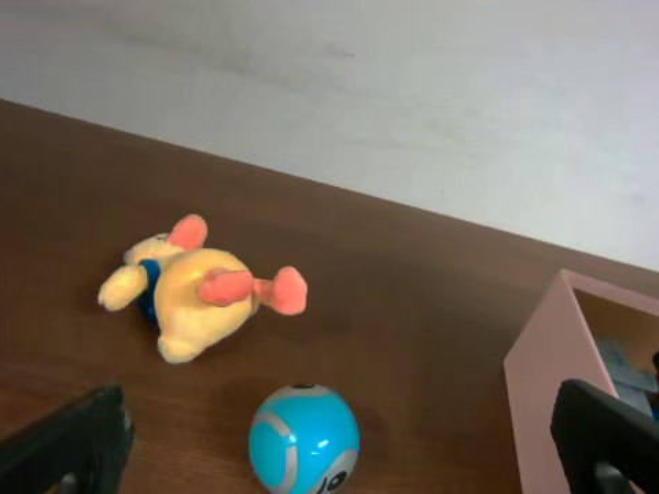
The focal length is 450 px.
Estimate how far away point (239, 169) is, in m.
0.58
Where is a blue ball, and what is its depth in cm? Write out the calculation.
Position in the image: (304, 430)
Opposite edges: (249, 439), (359, 439)
Span in the image = 359 - 249 = 110 px
Real span ~ 5.6 cm
Distance = focal length * real span / span in the image = 450 * 5.6 / 110 = 22.9 cm
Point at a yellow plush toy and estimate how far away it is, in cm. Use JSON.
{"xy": [194, 287], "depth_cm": 27.7}
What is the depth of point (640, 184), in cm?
60.0
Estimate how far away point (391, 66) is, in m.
0.54
